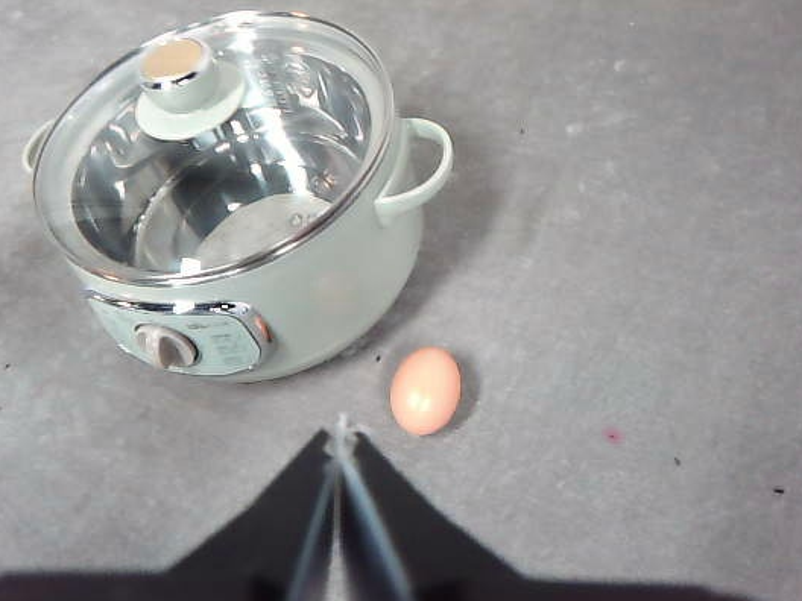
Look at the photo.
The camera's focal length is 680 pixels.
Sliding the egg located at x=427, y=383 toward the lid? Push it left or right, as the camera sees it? left
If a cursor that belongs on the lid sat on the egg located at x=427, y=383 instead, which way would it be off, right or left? right
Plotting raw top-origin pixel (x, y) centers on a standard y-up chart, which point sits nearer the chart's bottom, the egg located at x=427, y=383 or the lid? the lid
